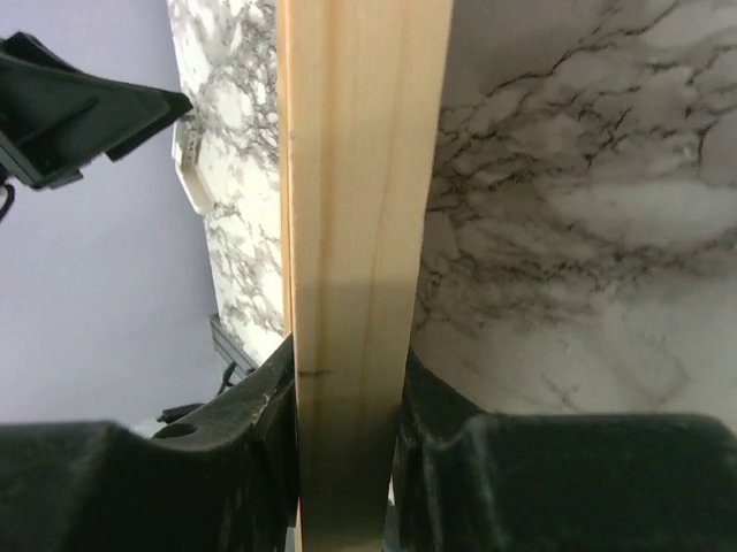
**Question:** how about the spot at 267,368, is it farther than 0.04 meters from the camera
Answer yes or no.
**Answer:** Yes.

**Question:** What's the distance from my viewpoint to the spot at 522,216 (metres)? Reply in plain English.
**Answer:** Looks like 0.224 meters.

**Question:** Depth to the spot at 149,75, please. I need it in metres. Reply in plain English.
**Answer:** Close to 0.676 meters.

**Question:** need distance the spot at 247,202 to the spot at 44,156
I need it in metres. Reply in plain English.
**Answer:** Just about 0.292 meters.

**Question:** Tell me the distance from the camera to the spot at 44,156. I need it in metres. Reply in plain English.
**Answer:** I'd say 0.252 meters.

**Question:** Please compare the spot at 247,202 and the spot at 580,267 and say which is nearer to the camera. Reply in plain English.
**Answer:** The spot at 580,267 is in front.

